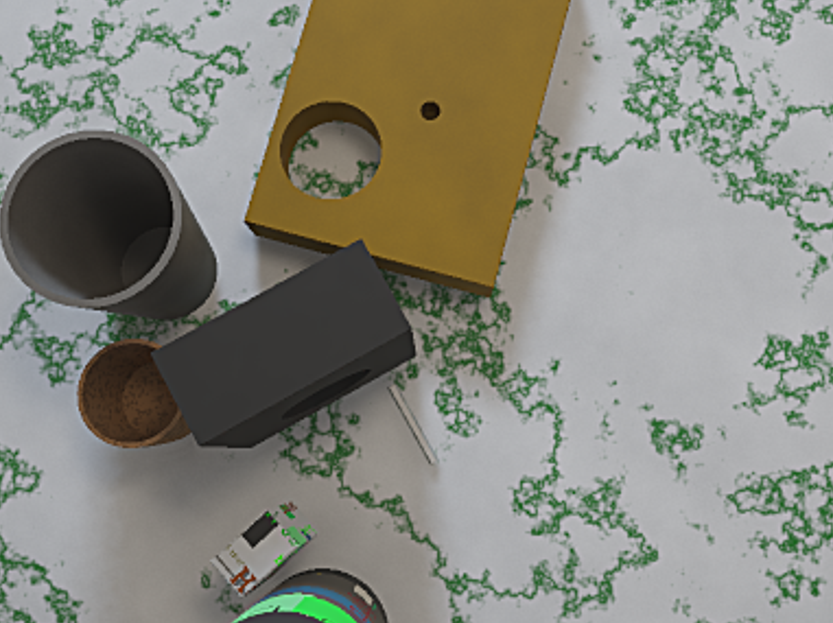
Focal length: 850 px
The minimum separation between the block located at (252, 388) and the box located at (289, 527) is 3.0 centimeters.
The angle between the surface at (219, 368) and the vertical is 90 degrees.
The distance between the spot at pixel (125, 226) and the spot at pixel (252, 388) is 12.3 centimeters.
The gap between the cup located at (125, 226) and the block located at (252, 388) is 2.0 centimeters.
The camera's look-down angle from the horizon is 80 degrees.
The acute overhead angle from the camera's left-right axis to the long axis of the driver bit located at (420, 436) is 61 degrees.
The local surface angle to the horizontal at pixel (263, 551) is 0 degrees.
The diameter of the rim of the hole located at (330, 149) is 4.5 centimeters.
